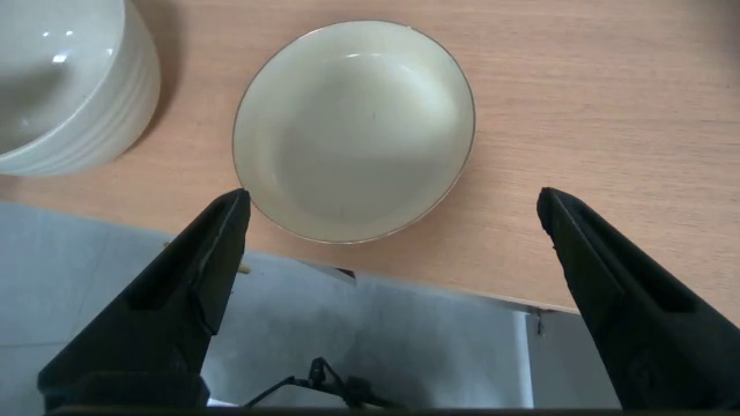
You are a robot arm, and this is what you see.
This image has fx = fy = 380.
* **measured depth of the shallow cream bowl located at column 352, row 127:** 24.3 centimeters
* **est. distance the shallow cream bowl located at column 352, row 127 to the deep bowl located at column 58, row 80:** 23.0 centimeters
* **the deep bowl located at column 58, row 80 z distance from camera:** 28.2 centimeters
